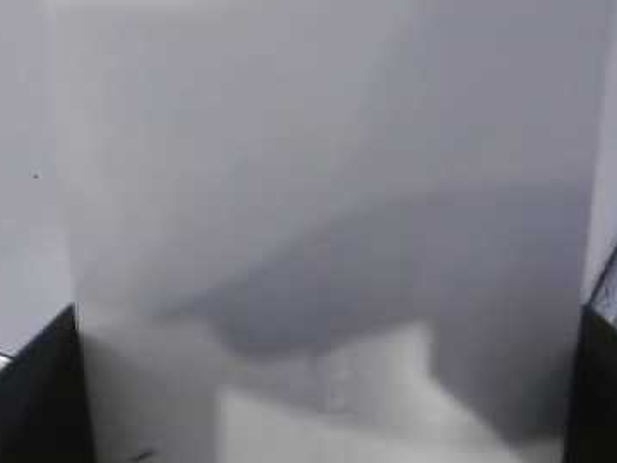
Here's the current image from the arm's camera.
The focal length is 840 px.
**Question:** Are the camera and the spot at pixel <184, 364> more than 2 inches apart?
**Answer:** yes

**Question:** Estimate how far from the lens the spot at pixel <285, 115> is. Round it.
**Answer:** 4 inches

**Question:** Tell me the distance from the camera to the spot at pixel <612, 211>. Round it.
**Answer:** 10 inches

